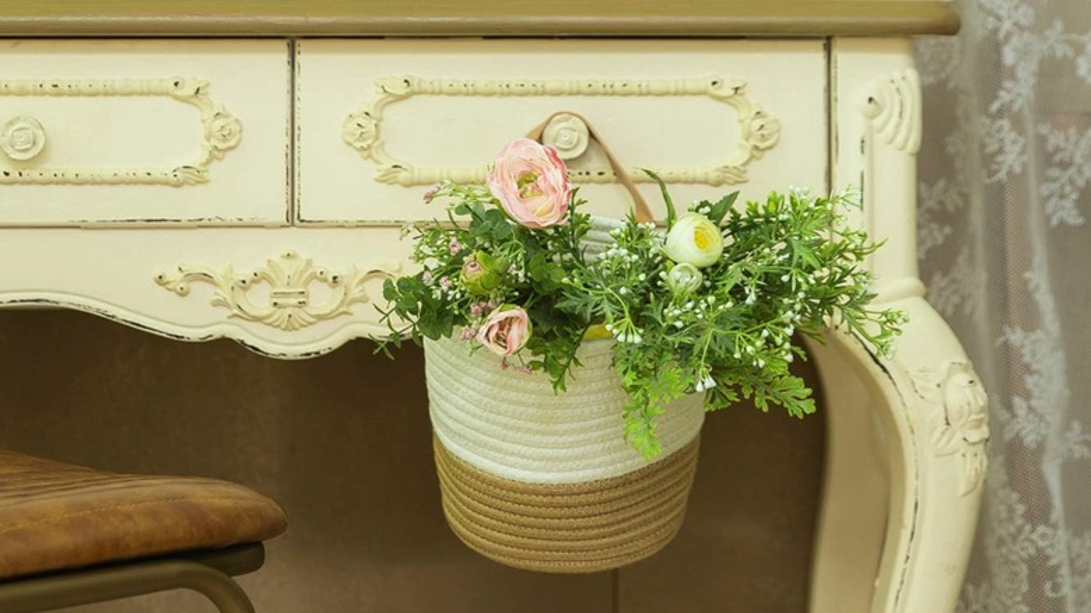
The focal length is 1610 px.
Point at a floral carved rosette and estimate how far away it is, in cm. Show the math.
Pixel: (958, 419)
Edge pixels: (946, 364), (975, 489)
Apparent size = √((975 − 946)² + (489 − 364)²) = 128 px
Physical size ≈ 9.6 cm
Distance from the camera = focal length × physical size ÷ apparent size = 1610 × 9.6 ÷ 128 = 120.8 cm
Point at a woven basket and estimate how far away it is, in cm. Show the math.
Pixel: (554, 462)
Edge pixels: (431, 409), (680, 518)
Apparent size = √((680 − 431)² + (518 − 409)²) = 272 px
Physical size ≈ 19.5 cm
Distance from the camera = focal length × physical size ÷ apparent size = 1610 × 19.5 ÷ 272 = 115.4 cm
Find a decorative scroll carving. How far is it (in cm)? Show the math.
Pixel: (413, 86)
Edge pixels: (346, 123), (778, 128)
Apparent size = √((778 − 346)² + (128 − 123)²) = 432 px
Physical size ≈ 32.4 cm
Distance from the camera = focal length × physical size ÷ apparent size = 1610 × 32.4 ÷ 432 = 120.8 cm
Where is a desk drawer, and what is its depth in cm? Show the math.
Pixel: (528, 83)
Edge pixels: (297, 125), (825, 104)
Apparent size = √((825 − 297)² + (125 − 104)²) = 528 px
Physical size ≈ 39.8 cm
Distance from the camera = focal length × physical size ÷ apparent size = 1610 × 39.8 ÷ 528 = 121.4 cm
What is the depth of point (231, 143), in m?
1.20
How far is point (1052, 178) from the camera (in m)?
1.32
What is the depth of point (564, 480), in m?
1.14
